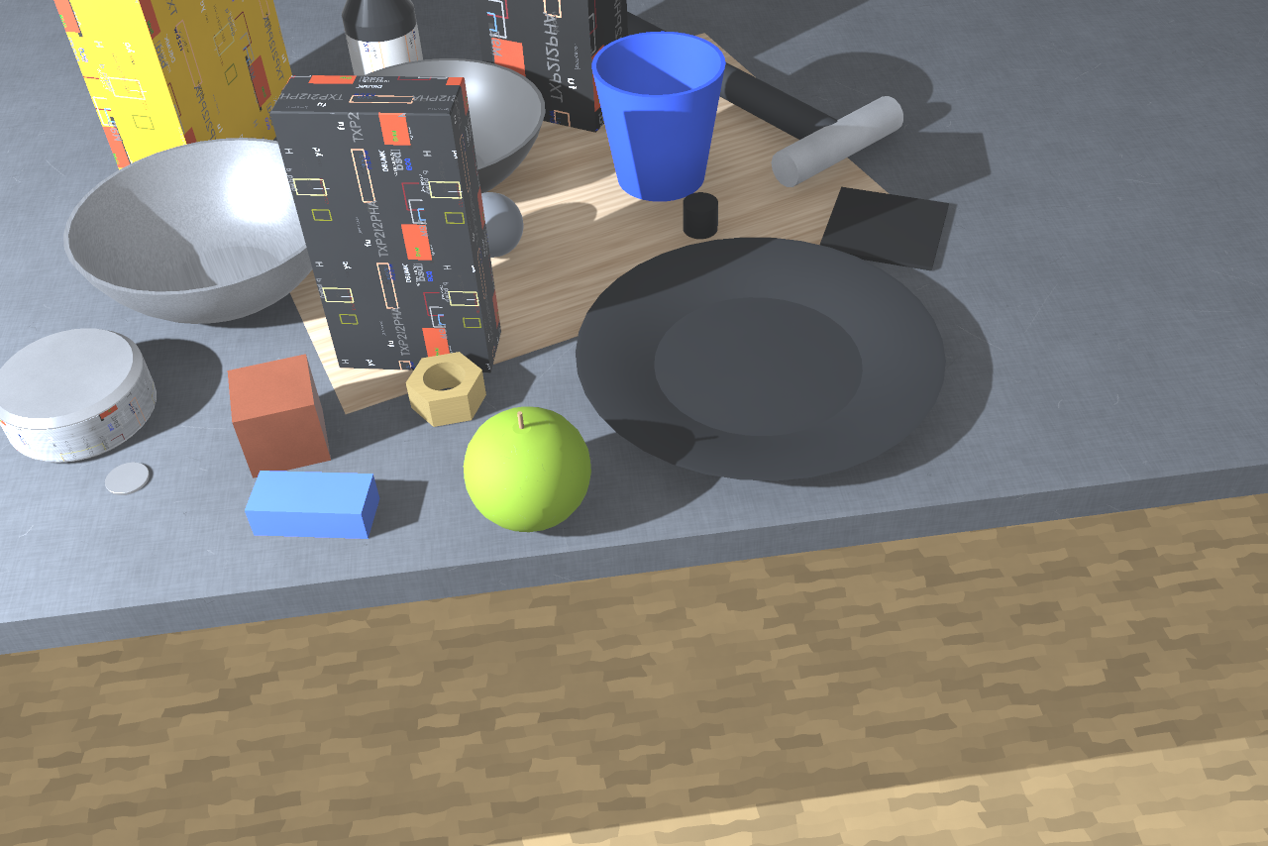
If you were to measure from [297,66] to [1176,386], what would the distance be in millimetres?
726

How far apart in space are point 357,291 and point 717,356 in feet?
0.706

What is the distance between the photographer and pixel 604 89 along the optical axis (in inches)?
31.79

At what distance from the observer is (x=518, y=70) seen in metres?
0.923

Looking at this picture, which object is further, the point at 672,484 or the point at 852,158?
the point at 852,158

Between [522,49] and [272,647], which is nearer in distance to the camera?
[522,49]

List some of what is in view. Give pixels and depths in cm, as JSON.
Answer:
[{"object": "can", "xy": [74, 394], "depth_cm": 68.8}, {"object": "cap", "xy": [700, 215], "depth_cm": 81.6}]

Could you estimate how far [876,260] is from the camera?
2.638ft

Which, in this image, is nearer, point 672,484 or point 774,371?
point 672,484

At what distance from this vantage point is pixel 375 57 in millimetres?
909

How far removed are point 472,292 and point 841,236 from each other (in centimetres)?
26.8

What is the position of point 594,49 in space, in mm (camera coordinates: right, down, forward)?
(-28, -271, 888)

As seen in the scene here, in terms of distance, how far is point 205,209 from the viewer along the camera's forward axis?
2.756ft

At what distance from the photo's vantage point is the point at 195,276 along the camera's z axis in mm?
813

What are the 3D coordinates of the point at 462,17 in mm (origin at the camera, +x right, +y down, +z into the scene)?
(-151, -356, 1075)

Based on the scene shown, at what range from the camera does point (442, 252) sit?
678 mm

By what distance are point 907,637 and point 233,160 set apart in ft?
3.305

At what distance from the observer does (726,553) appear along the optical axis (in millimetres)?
661
